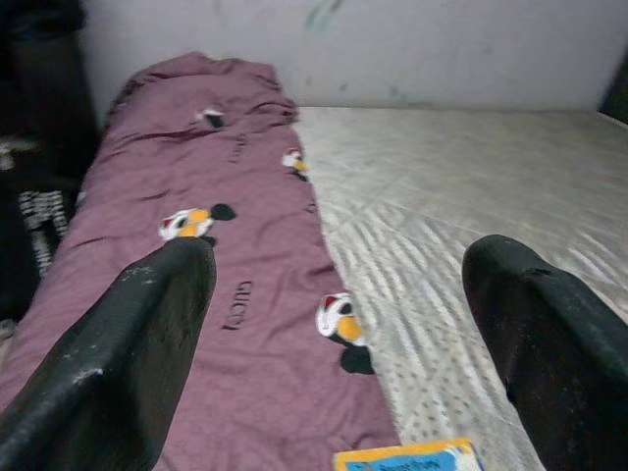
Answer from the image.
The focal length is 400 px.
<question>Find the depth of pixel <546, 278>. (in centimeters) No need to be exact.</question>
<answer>7 centimeters</answer>
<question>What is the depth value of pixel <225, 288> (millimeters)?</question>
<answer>590 millimeters</answer>
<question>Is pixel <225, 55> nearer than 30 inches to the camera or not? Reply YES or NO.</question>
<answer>NO</answer>
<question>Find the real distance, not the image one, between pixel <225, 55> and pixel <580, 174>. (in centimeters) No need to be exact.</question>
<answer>107 centimeters</answer>
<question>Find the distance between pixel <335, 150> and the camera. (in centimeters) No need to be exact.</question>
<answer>106 centimeters</answer>
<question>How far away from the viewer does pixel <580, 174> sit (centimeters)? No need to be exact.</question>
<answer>107 centimeters</answer>
